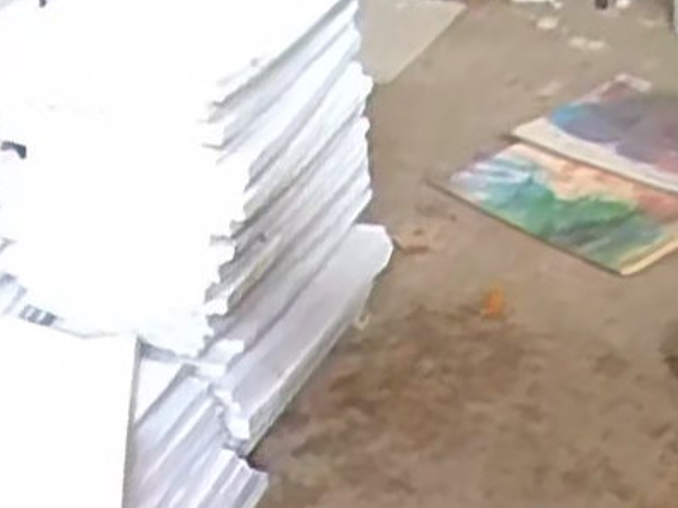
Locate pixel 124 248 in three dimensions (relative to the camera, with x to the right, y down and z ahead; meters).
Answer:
(-0.154, -0.004, 0.887)

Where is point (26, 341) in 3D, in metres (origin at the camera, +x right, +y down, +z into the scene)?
(-0.237, 0.067, 0.942)

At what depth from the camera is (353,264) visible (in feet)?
3.574

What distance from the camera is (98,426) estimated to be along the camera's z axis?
0.799 meters

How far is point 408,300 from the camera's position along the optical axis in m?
1.164

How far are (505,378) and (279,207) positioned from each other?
0.270 meters

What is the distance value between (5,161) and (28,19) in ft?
0.363

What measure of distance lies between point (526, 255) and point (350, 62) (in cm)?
30.3

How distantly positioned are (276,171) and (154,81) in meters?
0.122

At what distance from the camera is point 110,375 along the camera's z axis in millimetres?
871

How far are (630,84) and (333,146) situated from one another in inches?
25.74

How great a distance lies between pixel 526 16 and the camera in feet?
5.986

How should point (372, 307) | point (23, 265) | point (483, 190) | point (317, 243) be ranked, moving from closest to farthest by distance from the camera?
1. point (23, 265)
2. point (317, 243)
3. point (372, 307)
4. point (483, 190)

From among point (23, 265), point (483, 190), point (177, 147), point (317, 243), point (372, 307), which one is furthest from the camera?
point (483, 190)

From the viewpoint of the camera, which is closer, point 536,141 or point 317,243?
point 317,243

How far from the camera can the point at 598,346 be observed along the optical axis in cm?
110.6

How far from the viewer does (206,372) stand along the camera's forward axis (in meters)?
0.916

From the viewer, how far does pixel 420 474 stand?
3.117ft

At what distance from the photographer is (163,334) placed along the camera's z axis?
919 mm

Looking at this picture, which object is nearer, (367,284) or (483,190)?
(367,284)

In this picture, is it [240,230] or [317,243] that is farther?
[317,243]

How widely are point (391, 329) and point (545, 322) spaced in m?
0.145

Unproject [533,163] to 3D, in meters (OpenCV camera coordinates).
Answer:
(0.218, -0.102, 1.358)
